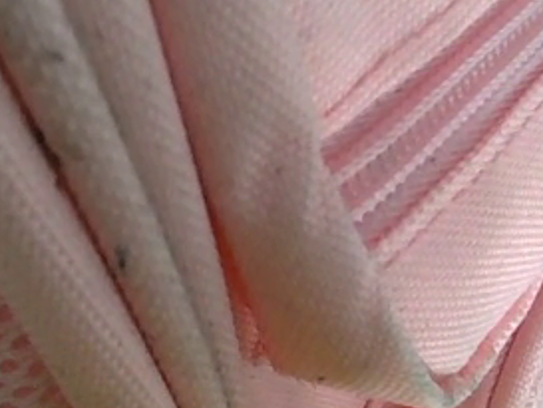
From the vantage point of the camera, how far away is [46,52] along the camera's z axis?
6.4 cm

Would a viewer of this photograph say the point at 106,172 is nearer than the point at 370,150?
Yes

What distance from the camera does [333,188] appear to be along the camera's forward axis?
3.44 inches

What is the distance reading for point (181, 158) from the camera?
76mm

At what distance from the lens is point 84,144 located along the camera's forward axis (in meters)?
0.067

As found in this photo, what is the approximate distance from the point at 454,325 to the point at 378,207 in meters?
0.029

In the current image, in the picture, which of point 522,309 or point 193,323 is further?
point 522,309

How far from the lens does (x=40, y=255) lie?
0.067 metres

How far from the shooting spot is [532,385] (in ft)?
0.485

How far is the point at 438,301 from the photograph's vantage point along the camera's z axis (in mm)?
127

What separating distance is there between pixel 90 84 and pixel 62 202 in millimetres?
11

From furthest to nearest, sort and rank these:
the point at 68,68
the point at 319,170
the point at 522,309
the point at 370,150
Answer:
1. the point at 522,309
2. the point at 370,150
3. the point at 319,170
4. the point at 68,68

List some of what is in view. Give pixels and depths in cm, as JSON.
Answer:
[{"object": "closed zipper", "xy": [528, 52], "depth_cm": 14.1}]

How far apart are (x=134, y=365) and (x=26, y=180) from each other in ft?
0.067

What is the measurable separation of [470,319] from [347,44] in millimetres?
53

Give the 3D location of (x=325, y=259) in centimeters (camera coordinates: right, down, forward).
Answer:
(0.6, 0.6, 8.7)

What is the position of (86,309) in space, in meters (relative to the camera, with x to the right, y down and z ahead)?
(-0.017, 0.010, 0.069)

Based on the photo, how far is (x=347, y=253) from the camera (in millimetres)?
89
